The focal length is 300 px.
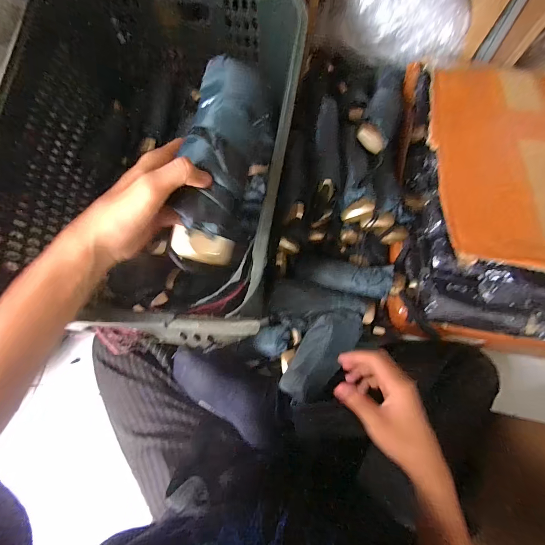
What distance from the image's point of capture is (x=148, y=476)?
18.25 inches

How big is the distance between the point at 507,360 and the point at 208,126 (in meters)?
0.708

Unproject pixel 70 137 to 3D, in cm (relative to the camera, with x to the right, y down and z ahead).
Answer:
(-35.9, -24.0, 53.9)

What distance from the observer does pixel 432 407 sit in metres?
0.509

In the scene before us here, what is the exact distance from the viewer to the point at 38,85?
47.3 cm

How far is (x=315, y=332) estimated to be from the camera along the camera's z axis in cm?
48.2

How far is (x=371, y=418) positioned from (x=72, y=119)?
662mm

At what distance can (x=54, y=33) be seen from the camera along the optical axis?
481 mm

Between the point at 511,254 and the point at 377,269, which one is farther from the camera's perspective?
the point at 377,269

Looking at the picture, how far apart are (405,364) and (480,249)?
277mm

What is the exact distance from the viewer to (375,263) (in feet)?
1.668

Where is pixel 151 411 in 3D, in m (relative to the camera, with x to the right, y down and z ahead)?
(-0.198, 0.228, 0.508)

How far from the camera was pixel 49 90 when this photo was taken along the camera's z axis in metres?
0.491

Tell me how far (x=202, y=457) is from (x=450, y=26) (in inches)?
36.42

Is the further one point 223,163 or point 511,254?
point 511,254

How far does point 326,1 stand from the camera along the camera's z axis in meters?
0.638

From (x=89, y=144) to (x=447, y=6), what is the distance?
748 mm

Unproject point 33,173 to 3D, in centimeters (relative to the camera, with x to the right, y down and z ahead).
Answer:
(-37.2, -15.5, 47.6)

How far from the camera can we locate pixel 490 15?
1.813ft

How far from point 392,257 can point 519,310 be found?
18.8cm

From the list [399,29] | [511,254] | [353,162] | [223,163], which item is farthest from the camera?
[399,29]

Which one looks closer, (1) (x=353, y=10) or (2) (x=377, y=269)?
(2) (x=377, y=269)

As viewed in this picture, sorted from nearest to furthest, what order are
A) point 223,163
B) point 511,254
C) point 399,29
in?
1. point 223,163
2. point 511,254
3. point 399,29
